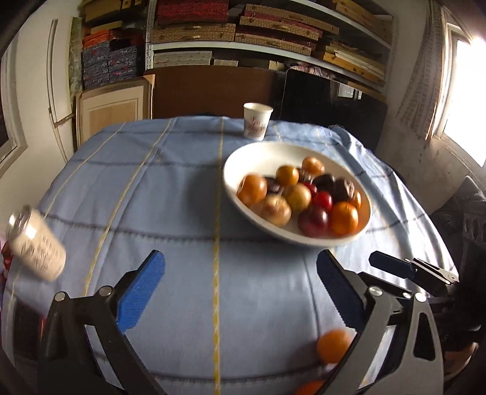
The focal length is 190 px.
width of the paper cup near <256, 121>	0.063 m
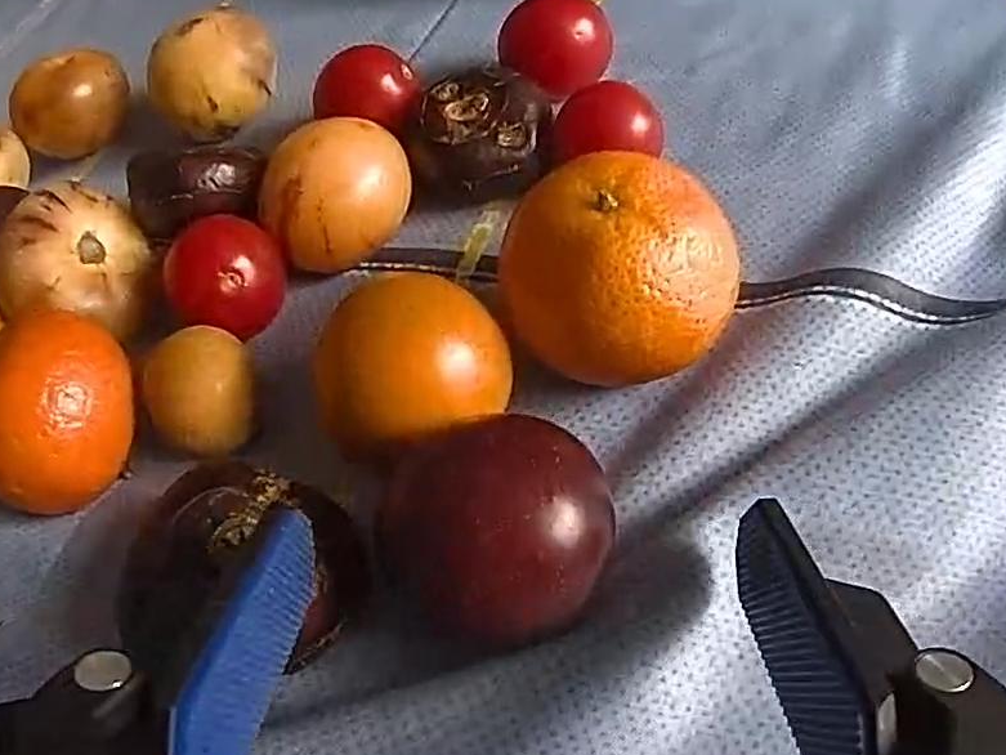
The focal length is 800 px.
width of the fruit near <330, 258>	0.038 m
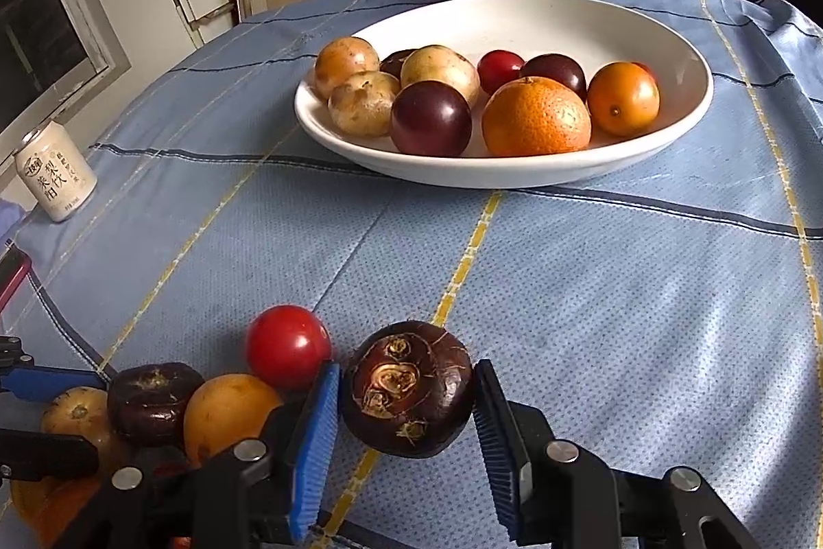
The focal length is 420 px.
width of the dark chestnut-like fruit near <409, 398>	0.036 m
